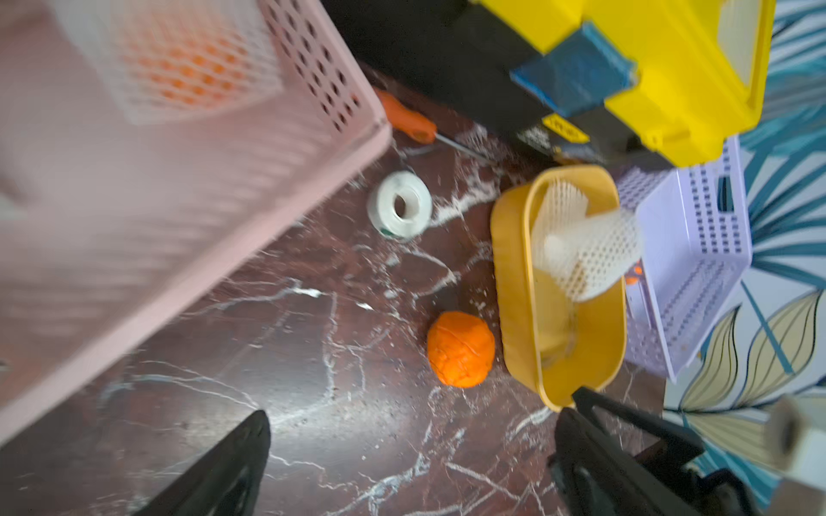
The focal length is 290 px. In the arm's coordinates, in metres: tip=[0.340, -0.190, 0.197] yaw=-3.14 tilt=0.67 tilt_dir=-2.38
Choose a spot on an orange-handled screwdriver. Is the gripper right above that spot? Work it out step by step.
Orange-handled screwdriver: at (411, 122)
Where the gripper would land: (308, 315)
Error right in the picture: about 0.088 m
Error up in the picture: about 0.163 m
Picture right, in the arm's axes = (cos(yaw), sin(yaw)) = (cos(-3.14), sin(-3.14)) = (-1.000, -0.002)
Picture up, in the arm's axes = (-sin(yaw), cos(yaw)) = (0.002, -1.000)
Move = error right * picture right + error up * picture up = 0.088 * (-1.000, -0.002) + 0.163 * (0.002, -1.000) = (-0.088, -0.163) m
New position = tip + move = (0.340, -0.190) + (-0.088, -0.163) = (0.252, -0.353) m
Distance to move = sqrt((-0.088)^2 + (-0.163)^2) = 0.185 m
Lined up (within 0.02 m)? 0.185 >= 0.02, so no
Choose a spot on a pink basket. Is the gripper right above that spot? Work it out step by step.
Pink basket: at (142, 210)
Where the gripper would land: (308, 315)
Error right in the picture: about -0.106 m
Error up in the picture: about 0.078 m
Picture right, in the arm's axes = (cos(yaw), sin(yaw)) = (cos(-3.14), sin(-3.14)) = (-1.000, -0.002)
Picture up, in the arm's axes = (-sin(yaw), cos(yaw)) = (0.002, -1.000)
Move = error right * picture right + error up * picture up = -0.106 * (-1.000, -0.002) + 0.078 * (0.002, -1.000) = (0.106, -0.078) m
New position = tip + move = (0.340, -0.190) + (0.106, -0.078) = (0.446, -0.268) m
Distance to move = sqrt(0.106^2 + (-0.078)^2) = 0.132 m
Lined up (within 0.02 m)? 0.132 >= 0.02, so no
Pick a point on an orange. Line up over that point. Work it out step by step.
Orange: at (460, 337)
Where the gripper would land: (308, 315)
Error right in the picture: about 0.123 m
Error up in the picture: about -0.022 m
Picture right, in the arm's axes = (cos(yaw), sin(yaw)) = (cos(-3.14), sin(-3.14)) = (-1.000, -0.002)
Picture up, in the arm's axes = (-sin(yaw), cos(yaw)) = (0.002, -1.000)
Move = error right * picture right + error up * picture up = 0.123 * (-1.000, -0.002) + (-0.022) * (0.002, -1.000) = (-0.123, 0.022) m
New position = tip + move = (0.340, -0.190) + (-0.123, 0.022) = (0.217, -0.168) m
Distance to move = sqrt((-0.123)^2 + 0.022^2) = 0.125 m
Lined up already (within 0.02 m)? 0.125 >= 0.02, so no
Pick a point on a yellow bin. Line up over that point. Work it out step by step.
Yellow bin: at (531, 316)
Where the gripper would land: (308, 315)
Error right in the picture: about 0.201 m
Error up in the picture: about -0.009 m
Picture right, in the arm's axes = (cos(yaw), sin(yaw)) = (cos(-3.14), sin(-3.14)) = (-1.000, -0.002)
Picture up, in the arm's axes = (-sin(yaw), cos(yaw)) = (0.002, -1.000)
Move = error right * picture right + error up * picture up = 0.201 * (-1.000, -0.002) + (-0.009) * (0.002, -1.000) = (-0.201, 0.009) m
New position = tip + move = (0.340, -0.190) + (-0.201, 0.009) = (0.139, -0.181) m
Distance to move = sqrt((-0.201)^2 + 0.009^2) = 0.201 m
Lined up already (within 0.02 m)? 0.201 >= 0.02, so no
